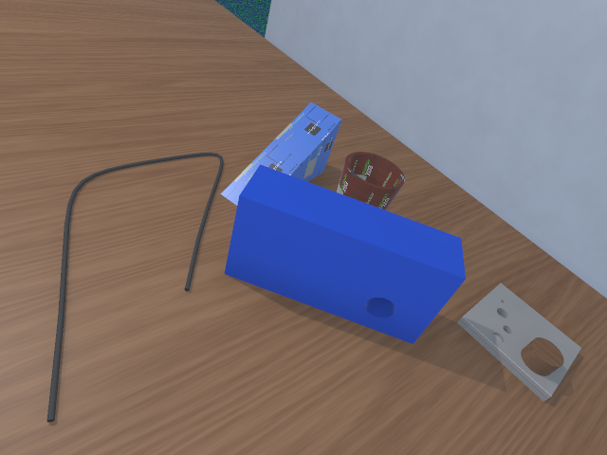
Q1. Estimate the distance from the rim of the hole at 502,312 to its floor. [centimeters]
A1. 0.7

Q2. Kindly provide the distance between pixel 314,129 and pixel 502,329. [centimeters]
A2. 29.1

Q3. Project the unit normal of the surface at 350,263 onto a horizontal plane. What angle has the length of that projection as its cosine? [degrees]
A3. 0

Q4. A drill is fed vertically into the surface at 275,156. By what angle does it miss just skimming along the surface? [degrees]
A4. 62

